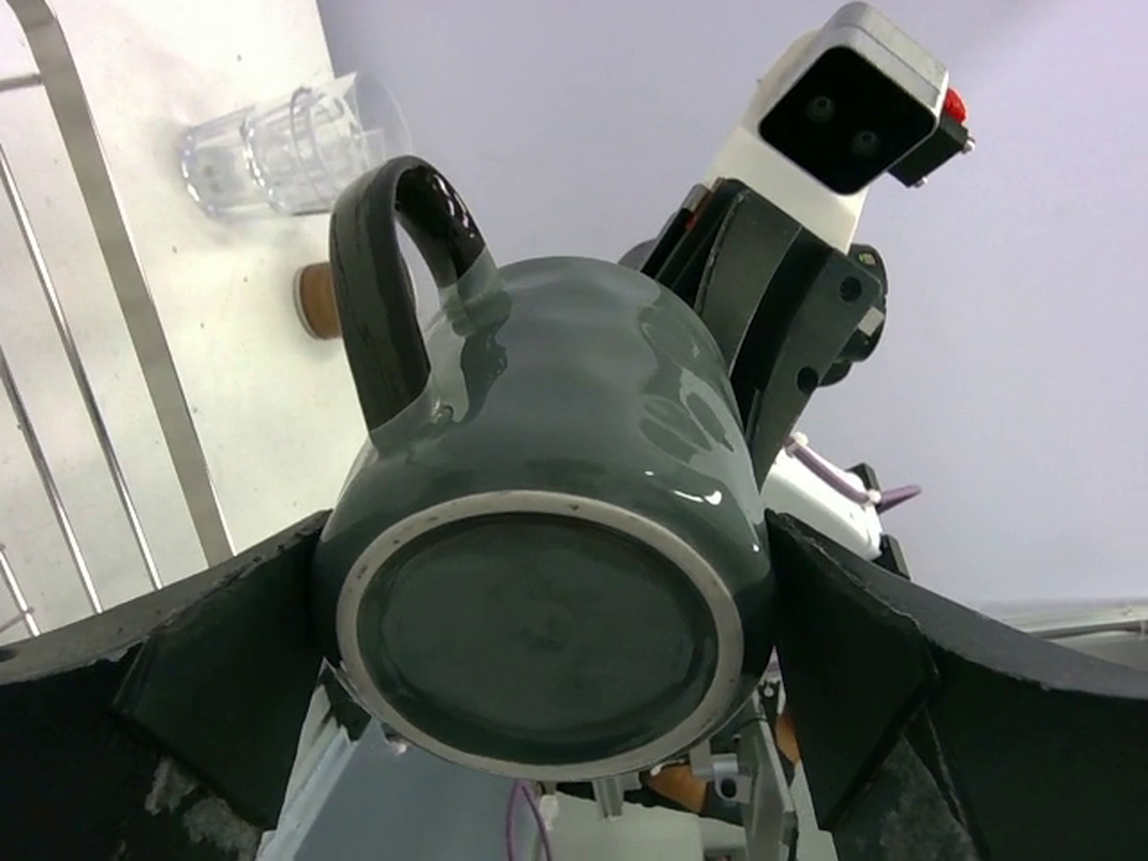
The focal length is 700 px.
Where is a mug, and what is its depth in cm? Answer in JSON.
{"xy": [574, 395], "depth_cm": 11.5}
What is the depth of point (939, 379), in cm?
82.2
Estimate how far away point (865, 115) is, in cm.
21.0
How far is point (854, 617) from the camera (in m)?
0.092
